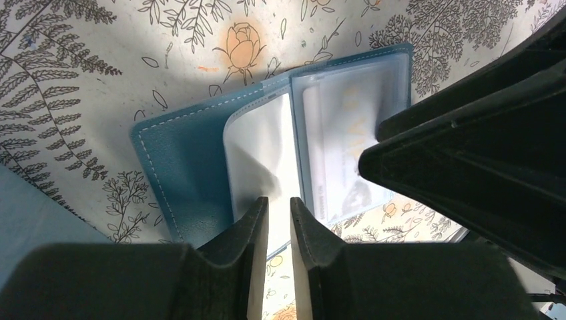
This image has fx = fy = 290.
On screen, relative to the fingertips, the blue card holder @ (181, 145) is higher.
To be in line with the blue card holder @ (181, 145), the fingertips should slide 4 centimeters to the left.
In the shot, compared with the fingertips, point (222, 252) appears lower.
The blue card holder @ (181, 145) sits 13 centimeters from the camera.
